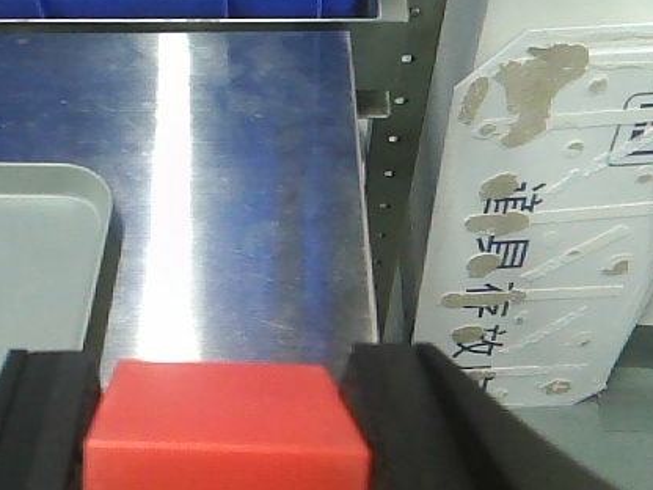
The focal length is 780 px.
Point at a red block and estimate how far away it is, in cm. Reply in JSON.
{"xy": [223, 470], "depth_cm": 8.5}
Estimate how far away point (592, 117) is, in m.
0.83
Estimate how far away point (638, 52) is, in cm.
77.8
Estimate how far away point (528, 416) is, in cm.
125.2
